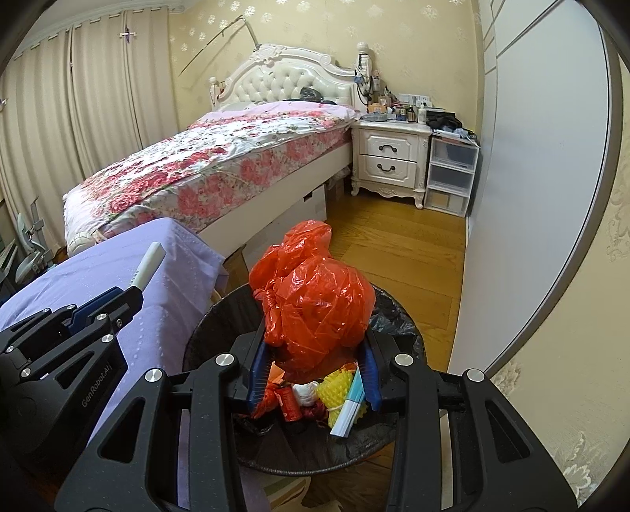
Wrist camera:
Which side should I shove the white tube from, left or right, so it slides out of the frame across the closer side edge? right
Was the camera aimed too far left to have the white tube centred? no
